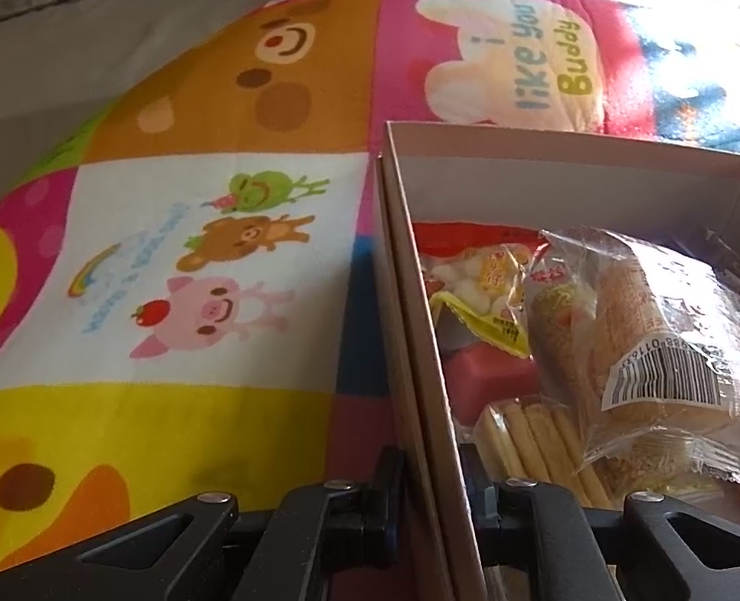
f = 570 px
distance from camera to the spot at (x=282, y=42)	38 cm
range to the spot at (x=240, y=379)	21 cm
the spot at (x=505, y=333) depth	18 cm
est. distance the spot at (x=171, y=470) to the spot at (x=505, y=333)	12 cm
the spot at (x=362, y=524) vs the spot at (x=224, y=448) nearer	the spot at (x=362, y=524)
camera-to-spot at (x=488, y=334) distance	18 cm
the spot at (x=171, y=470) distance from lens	18 cm
